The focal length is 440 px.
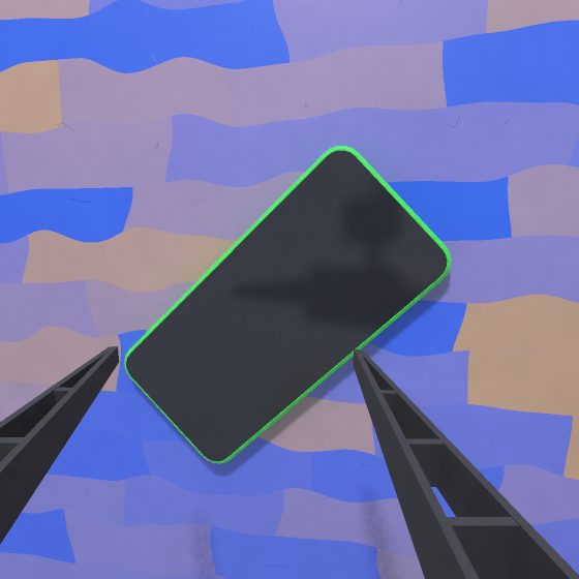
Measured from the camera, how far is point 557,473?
0.190 metres

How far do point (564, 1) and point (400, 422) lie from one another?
0.169 m

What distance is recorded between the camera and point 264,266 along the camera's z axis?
0.191 metres

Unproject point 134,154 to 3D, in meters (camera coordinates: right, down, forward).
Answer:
(-0.072, -0.062, 0.203)

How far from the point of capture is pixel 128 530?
235 mm

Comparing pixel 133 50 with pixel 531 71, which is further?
pixel 133 50

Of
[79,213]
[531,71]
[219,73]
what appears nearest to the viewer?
[531,71]

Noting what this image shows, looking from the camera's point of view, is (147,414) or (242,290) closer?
(242,290)

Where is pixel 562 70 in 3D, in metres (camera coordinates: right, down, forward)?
(0.105, -0.084, 0.168)

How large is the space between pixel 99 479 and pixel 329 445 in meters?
0.125

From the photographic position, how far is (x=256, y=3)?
184 mm

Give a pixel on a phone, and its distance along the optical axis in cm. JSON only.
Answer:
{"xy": [287, 305], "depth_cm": 19.2}

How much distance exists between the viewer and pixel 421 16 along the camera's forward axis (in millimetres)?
174

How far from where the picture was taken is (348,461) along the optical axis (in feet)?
0.678

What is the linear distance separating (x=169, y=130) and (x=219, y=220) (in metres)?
0.046

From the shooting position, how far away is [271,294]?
0.632 ft

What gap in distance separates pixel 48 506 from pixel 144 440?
0.243 feet

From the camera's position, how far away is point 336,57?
0.595ft
